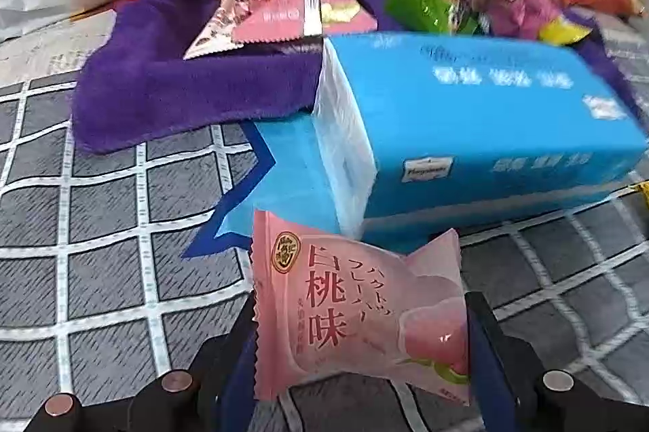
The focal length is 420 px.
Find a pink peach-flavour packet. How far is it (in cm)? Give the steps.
Location: (337, 303)
Edge pixels: (256, 304), (465, 309)
Apparent span = √((465 − 256)² + (309 − 304)²) = 209 px
Actual span ≈ 5.4 cm
Distance = focal length × actual span ÷ apparent span = 420 × 5.4 ÷ 209 = 10.9 cm
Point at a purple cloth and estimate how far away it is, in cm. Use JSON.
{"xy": [137, 91], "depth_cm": 18.1}
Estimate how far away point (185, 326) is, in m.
0.14
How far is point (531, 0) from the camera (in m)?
0.28
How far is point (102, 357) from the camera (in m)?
0.12
